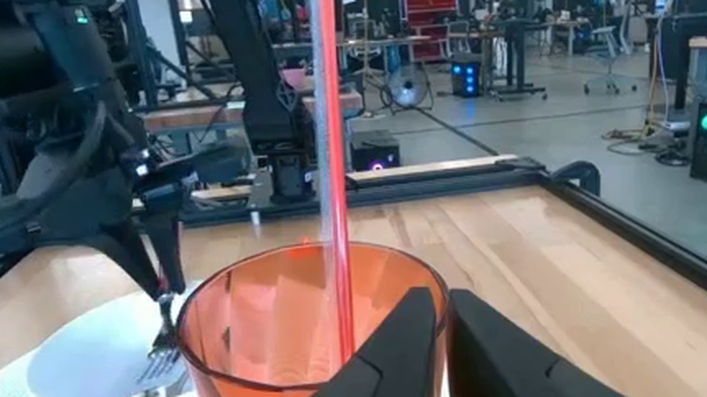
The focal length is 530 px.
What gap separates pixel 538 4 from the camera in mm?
4902

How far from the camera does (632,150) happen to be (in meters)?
3.801

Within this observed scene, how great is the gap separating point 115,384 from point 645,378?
1.285 ft

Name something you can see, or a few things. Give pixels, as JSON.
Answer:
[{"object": "red straw", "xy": [333, 179]}]

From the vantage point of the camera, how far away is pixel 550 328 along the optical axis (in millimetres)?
423

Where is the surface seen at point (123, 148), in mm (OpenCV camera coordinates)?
(-142, -31, 343)

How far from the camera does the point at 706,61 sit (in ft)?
10.963

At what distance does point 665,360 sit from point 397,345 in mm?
376

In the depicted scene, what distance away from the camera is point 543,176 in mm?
796

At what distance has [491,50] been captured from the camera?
16.196 ft

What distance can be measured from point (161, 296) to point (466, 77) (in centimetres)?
486.3

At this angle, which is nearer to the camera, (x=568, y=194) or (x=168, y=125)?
(x=568, y=194)

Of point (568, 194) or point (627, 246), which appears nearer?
point (627, 246)

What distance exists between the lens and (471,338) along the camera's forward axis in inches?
3.10

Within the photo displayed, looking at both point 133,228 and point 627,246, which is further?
point 627,246

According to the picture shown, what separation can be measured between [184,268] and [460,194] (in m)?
0.407

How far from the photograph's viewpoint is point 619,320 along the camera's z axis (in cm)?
42.2

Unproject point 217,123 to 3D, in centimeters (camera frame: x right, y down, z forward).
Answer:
(-55.8, -30.7, 227.0)
